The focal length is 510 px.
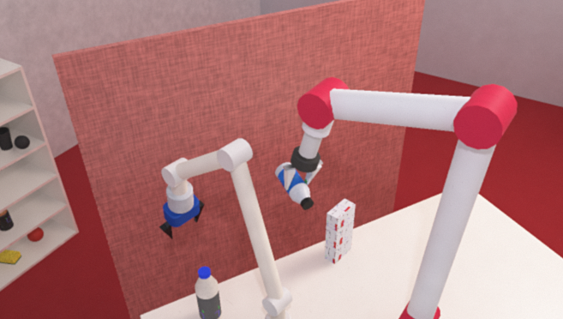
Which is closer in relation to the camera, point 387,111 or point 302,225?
point 387,111

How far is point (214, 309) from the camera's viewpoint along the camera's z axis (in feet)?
4.334

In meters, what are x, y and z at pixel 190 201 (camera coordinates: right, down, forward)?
(-0.232, 0.109, 1.330)

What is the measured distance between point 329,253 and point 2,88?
1899mm

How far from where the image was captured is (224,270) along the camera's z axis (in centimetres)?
198.2

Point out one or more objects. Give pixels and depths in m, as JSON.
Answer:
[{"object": "bottle", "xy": [207, 297], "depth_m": 1.286}, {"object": "box", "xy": [339, 231], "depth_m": 1.446}]

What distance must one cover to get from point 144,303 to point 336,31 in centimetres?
116.5

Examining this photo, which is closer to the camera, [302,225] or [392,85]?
[392,85]

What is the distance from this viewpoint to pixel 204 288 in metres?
1.274

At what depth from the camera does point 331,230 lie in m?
1.449

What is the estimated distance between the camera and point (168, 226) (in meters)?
1.378

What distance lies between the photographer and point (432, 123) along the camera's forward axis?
909 millimetres

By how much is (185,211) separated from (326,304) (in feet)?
1.499

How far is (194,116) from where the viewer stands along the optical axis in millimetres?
1559

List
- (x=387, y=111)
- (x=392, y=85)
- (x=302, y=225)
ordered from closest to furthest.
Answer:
1. (x=387, y=111)
2. (x=392, y=85)
3. (x=302, y=225)

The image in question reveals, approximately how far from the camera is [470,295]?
55.45 inches

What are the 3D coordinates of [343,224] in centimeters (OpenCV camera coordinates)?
(17.4, 18.3, 144.6)

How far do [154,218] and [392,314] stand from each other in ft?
2.667
